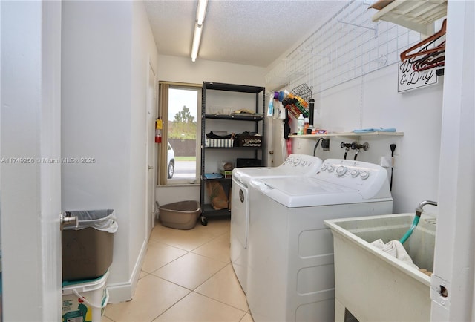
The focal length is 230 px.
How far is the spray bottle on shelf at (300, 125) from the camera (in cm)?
218.2
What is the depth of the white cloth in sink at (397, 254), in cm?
94.3
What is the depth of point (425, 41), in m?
1.095
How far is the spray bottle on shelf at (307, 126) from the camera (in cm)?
222.1
